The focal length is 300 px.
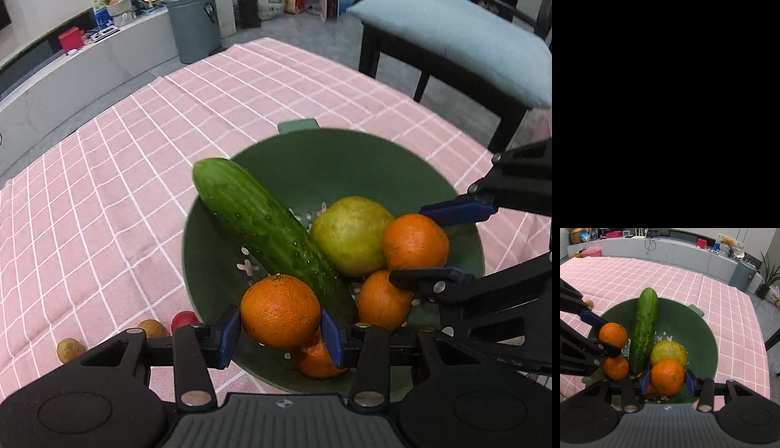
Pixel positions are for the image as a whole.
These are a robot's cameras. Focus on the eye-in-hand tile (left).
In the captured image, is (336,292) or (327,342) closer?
(327,342)

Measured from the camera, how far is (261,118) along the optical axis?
369mm

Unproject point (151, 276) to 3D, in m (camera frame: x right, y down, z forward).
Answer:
(-0.115, 0.047, 0.252)

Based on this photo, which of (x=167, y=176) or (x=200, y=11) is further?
(x=200, y=11)

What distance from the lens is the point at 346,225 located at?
20.0 centimetres

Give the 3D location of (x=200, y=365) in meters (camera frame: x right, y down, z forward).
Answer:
(-0.022, 0.040, 0.074)

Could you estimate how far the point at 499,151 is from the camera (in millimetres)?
472

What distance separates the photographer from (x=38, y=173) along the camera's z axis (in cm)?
36.5

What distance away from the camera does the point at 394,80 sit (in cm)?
122.4

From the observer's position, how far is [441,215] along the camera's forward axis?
17.0 cm

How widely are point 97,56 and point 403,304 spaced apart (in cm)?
166.1

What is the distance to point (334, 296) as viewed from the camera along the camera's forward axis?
19.3 centimetres

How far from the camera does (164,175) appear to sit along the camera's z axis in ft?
1.06

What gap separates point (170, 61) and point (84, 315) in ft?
5.37

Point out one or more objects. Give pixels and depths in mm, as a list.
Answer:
- yellow-green round fruit (349, 237): 197 mm
- orange (281, 311): 138 mm
- light-blue cushion (452, 40): 376 mm
- green colander bowl (361, 154): 232 mm
- cucumber (266, 233): 180 mm

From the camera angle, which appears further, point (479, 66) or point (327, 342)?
point (479, 66)

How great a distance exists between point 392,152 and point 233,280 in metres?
0.16

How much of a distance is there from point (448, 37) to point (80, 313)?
2.201 feet
